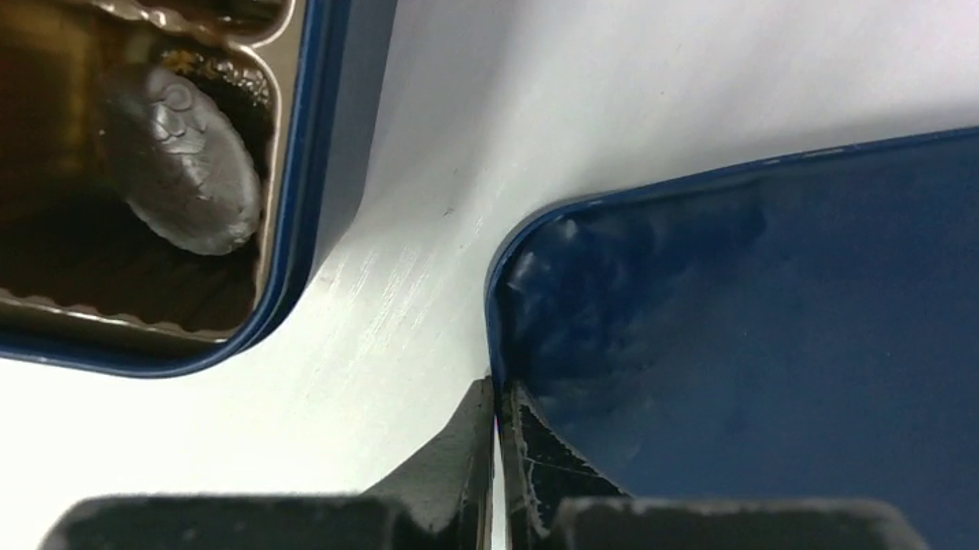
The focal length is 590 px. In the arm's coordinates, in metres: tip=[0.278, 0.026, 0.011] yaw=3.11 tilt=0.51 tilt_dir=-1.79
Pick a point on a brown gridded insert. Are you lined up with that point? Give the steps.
Brown gridded insert: at (48, 252)
Where the gripper would land: (496, 384)
Offset right in the image ≈ -0.074 m
Offset up in the image ≈ 0.047 m
Image right, in the arm's axes = (cos(yaw), sin(yaw)) = (cos(3.11), sin(3.11)) = (-1.000, 0.032)
Image up, in the arm's axes = (-sin(yaw), cos(yaw)) = (-0.032, -1.000)
Move = offset right × image right + offset up × image up = -0.074 × (-1.000, 0.032) + 0.047 × (-0.032, -1.000) = (0.072, -0.049) m
Goal = tip + move = (0.278, 0.026) + (0.072, -0.049) = (0.350, -0.023) m
Distance to move = √(0.072² + (-0.049)²) = 0.087 m
Lined up (within 0.02 m)? 0.087 ≥ 0.02, so no
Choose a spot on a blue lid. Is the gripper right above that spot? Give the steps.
Blue lid: at (790, 324)
Where the gripper would land: (496, 384)
Offset right in the image ≈ 0.076 m
Offset up in the image ≈ 0.014 m
Image right, in the arm's axes = (cos(yaw), sin(yaw)) = (cos(3.11), sin(3.11)) = (-1.000, 0.032)
Image up, in the arm's axes = (-sin(yaw), cos(yaw)) = (-0.032, -1.000)
Move = offset right × image right + offset up × image up = 0.076 × (-1.000, 0.032) + 0.014 × (-0.032, -1.000) = (-0.076, -0.012) m
Goal = tip + move = (0.278, 0.026) + (-0.076, -0.012) = (0.202, 0.014) m
Distance to move = √((-0.076)² + (-0.012)²) = 0.077 m
Lined up (within 0.02 m)? 0.077 ≥ 0.02, so no
